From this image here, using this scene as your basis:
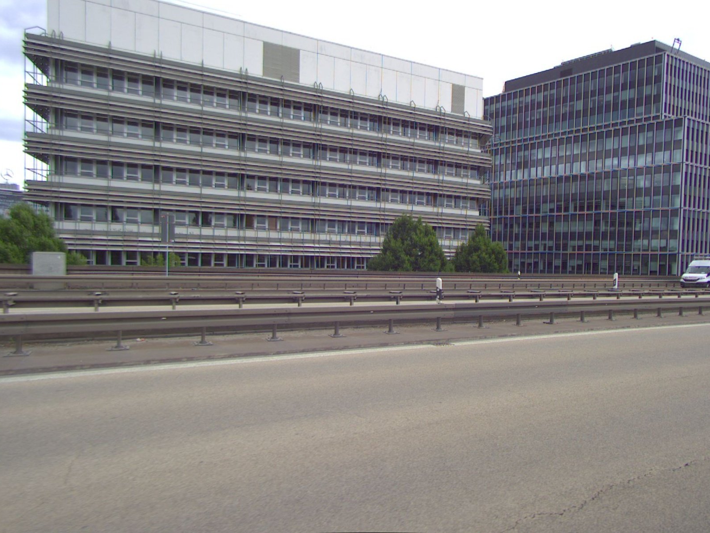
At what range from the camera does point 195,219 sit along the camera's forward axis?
5715 cm

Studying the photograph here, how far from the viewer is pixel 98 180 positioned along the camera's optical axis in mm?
44589

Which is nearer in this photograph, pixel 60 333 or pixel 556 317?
pixel 60 333

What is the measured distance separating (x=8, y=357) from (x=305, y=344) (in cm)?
445

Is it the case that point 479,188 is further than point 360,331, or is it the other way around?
point 479,188

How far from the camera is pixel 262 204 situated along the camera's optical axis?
49414 mm

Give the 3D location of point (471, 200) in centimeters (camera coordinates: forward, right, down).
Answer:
(6183, 1663, -899)

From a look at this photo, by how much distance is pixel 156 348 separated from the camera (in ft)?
24.4

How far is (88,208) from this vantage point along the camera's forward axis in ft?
160

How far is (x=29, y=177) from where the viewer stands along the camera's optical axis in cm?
4152

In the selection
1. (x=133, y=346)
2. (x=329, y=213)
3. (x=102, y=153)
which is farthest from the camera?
(x=329, y=213)

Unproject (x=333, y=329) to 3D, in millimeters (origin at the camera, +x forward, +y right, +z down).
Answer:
(9300, -436, 1296)

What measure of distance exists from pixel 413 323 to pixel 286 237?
135 feet

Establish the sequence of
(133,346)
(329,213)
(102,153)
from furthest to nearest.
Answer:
1. (329,213)
2. (102,153)
3. (133,346)

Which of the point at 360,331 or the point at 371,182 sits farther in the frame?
the point at 371,182

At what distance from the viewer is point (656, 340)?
9293mm

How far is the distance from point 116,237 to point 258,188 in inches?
599

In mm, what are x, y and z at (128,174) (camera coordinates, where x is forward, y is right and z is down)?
(44442, -22399, -8747)

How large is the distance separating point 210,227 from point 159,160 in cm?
808

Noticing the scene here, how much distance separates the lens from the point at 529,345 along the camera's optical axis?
858 centimetres

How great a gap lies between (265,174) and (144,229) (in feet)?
45.9

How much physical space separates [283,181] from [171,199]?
1792 cm

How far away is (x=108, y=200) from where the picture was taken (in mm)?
43833
